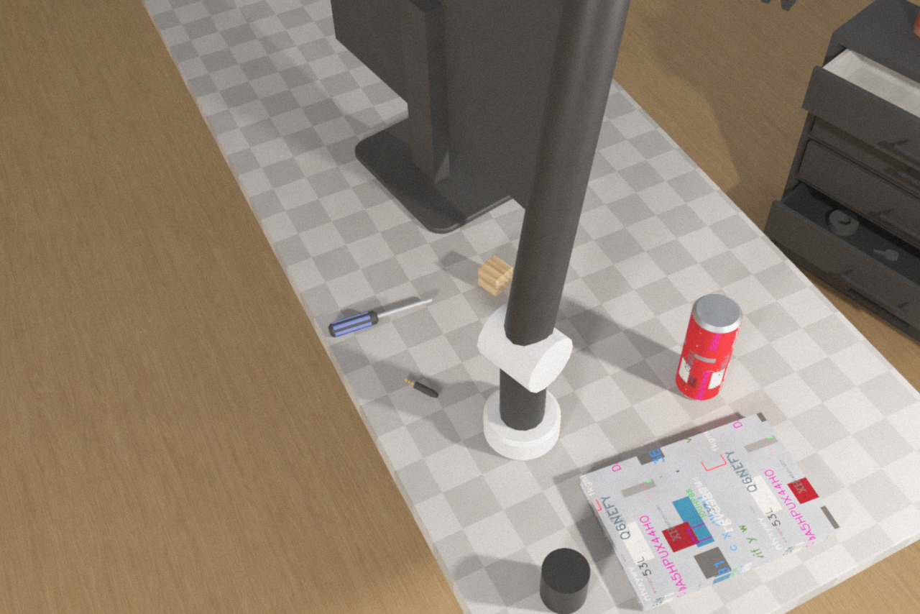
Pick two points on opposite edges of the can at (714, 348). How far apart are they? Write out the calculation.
True span ≈ 5.1 cm
Endpoints: (684, 341), (731, 353)
Span in the image = √((731 - 684)² + (353 - 341)²) = 49 px
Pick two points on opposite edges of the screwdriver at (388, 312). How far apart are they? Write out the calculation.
True span ≈ 13.2 cm
Endpoints: (329, 331), (431, 299)
Span in the image = √((431 - 329)² + (331 - 299)²) = 107 px
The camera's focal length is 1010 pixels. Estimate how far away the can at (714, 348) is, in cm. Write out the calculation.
Distance = focal length · true span / span in the image = 1010 · 5.1 / 49 = 105.1 cm
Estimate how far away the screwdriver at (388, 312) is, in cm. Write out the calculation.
Distance = focal length · true span / span in the image = 1010 · 13.2 / 107 = 124.6 cm
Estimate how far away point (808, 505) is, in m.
1.047
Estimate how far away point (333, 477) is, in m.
2.067
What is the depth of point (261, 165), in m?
1.424
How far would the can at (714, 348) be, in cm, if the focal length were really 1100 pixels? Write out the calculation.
Distance = focal length · true span / span in the image = 1100 · 5.1 / 49 = 114.5 cm
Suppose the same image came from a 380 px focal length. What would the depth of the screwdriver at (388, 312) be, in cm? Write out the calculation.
Distance = focal length · true span / span in the image = 380 · 13.2 / 107 = 46.9 cm
